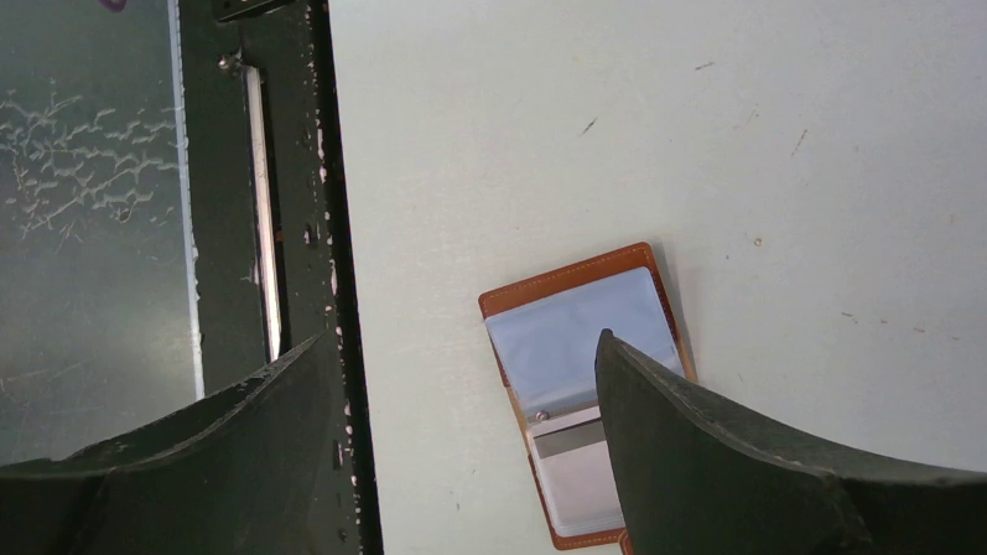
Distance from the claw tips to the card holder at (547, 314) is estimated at 15.7 cm.
